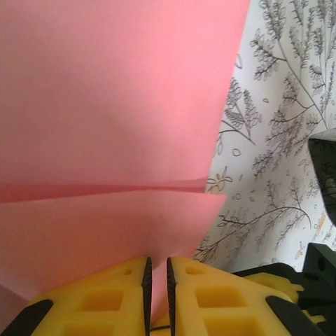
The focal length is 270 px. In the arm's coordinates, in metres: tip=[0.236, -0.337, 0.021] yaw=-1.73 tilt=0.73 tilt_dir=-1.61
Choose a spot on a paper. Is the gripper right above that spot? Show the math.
Paper: at (82, 105)
Going straight down, the gripper lands at: (154, 264)
Error right in the picture: about -0.019 m
Error up in the picture: about 0.057 m
Picture right, in the arm's axes = (cos(yaw), sin(yaw)) = (cos(-1.73), sin(-1.73)) = (-0.159, -0.987)
Picture up, in the arm's axes = (-sin(yaw), cos(yaw)) = (0.987, -0.159)
Move = error right * picture right + error up * picture up = -0.019 * (-0.159, -0.987) + 0.057 * (0.987, -0.159) = (0.059, 0.010) m
Goal = tip + move = (0.236, -0.337) + (0.059, 0.010) = (0.295, -0.327) m
Length of the move = sqrt(0.059^2 + 0.010^2) = 0.060 m
Lined up (within 0.02 m)? 0.060 >= 0.02, so no
